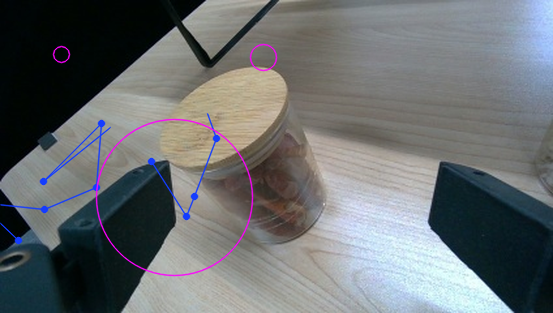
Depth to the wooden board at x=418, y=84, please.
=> 6.9 inches.
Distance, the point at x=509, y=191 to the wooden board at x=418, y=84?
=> 5.0 inches.
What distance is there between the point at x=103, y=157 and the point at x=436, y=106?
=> 10.9 inches.
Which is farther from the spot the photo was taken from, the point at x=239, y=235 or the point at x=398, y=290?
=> The point at x=239, y=235.
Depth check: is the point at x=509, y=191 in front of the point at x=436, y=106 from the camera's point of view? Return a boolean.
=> True
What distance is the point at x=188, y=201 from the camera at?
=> 7.3 inches.
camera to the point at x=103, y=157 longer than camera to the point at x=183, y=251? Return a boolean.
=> True
